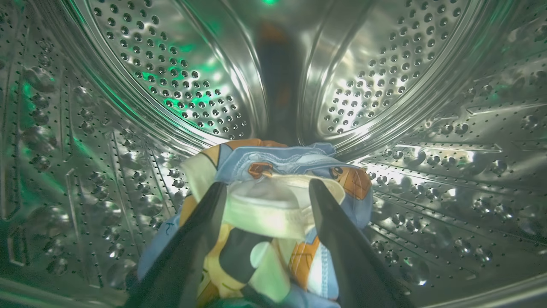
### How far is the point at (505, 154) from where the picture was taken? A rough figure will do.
About 19 cm.

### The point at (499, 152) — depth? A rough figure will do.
19 cm, roughly.

